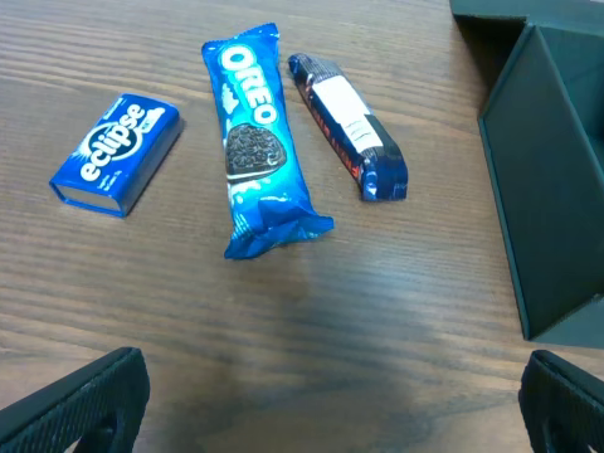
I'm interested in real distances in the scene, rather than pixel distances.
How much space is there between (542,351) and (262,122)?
0.18 m

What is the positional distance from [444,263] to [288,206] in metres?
0.10

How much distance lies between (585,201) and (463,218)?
83 mm

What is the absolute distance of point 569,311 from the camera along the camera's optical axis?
0.18m

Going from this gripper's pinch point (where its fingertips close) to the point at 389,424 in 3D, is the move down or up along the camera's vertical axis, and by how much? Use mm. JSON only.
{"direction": "down", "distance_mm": 58}

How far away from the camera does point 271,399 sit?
0.623ft

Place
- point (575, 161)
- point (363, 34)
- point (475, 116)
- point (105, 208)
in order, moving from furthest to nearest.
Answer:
point (363, 34) > point (475, 116) > point (105, 208) > point (575, 161)

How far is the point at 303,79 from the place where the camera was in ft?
0.98

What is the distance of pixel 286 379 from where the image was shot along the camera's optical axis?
0.640 ft

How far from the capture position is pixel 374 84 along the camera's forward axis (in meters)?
0.33

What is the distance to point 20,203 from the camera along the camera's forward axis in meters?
0.24

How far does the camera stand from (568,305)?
7.16 inches

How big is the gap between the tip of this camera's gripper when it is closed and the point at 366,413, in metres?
0.11

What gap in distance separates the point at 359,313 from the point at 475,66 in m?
0.27

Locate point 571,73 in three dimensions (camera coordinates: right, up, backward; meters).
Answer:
(0.188, 0.107, -0.269)

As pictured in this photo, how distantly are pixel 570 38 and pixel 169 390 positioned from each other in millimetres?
313

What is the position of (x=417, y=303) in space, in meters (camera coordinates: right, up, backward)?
(0.063, -0.043, -0.220)

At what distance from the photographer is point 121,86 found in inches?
12.03

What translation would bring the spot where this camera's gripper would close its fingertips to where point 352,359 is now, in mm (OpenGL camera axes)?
(20, -32, -107)

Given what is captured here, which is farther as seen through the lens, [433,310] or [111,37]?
[111,37]

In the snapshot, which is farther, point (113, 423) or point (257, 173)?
point (257, 173)

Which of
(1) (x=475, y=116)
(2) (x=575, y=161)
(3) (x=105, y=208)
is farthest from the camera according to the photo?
(1) (x=475, y=116)

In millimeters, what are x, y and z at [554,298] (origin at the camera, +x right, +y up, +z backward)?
(125, -36, -193)

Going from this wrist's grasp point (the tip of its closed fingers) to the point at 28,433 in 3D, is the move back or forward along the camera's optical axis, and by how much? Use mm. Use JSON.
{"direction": "back", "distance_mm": 32}

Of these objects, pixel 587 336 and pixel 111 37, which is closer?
pixel 587 336

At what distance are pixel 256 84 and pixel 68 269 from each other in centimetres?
14.8

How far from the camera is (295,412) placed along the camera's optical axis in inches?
7.36
